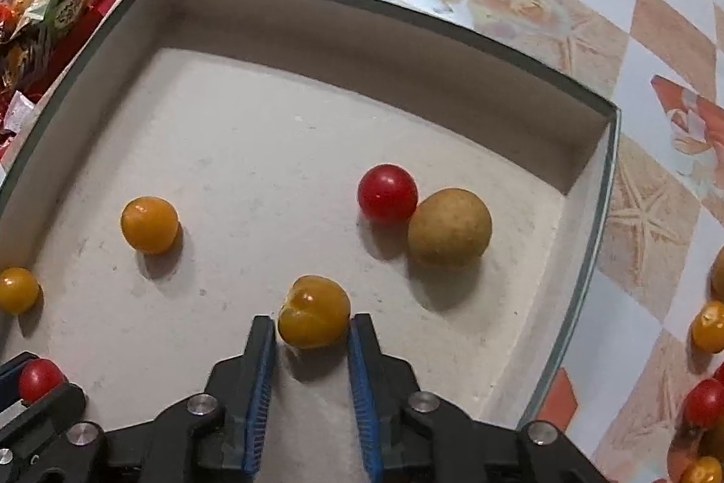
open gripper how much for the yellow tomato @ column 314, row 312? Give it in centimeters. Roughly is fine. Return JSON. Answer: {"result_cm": 2}
